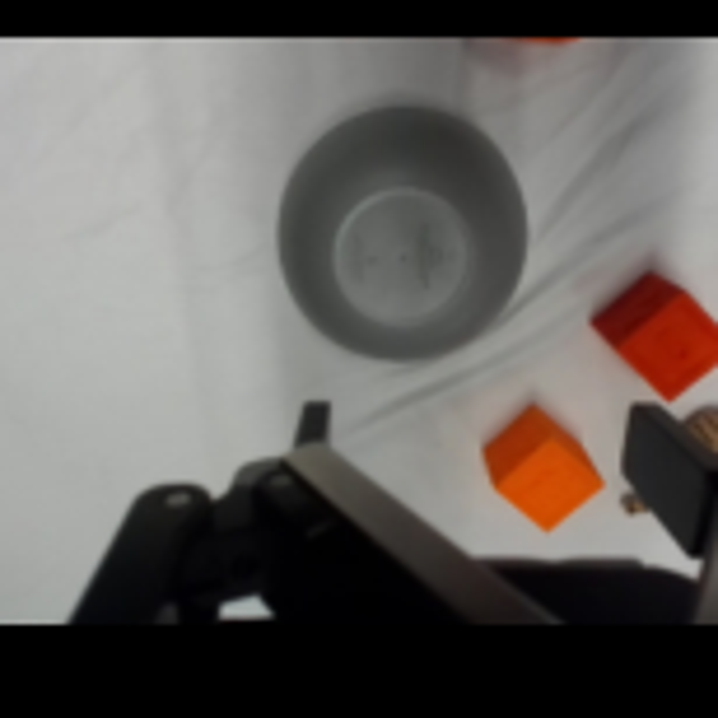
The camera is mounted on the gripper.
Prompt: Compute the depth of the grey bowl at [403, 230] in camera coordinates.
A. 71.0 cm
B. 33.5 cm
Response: B. 33.5 cm

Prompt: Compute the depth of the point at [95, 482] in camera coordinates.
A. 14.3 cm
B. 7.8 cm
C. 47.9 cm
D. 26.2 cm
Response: C. 47.9 cm

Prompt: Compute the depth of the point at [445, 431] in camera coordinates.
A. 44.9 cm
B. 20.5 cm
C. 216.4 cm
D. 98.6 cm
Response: A. 44.9 cm

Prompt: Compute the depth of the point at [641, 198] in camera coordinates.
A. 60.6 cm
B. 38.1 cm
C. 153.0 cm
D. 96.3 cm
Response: B. 38.1 cm

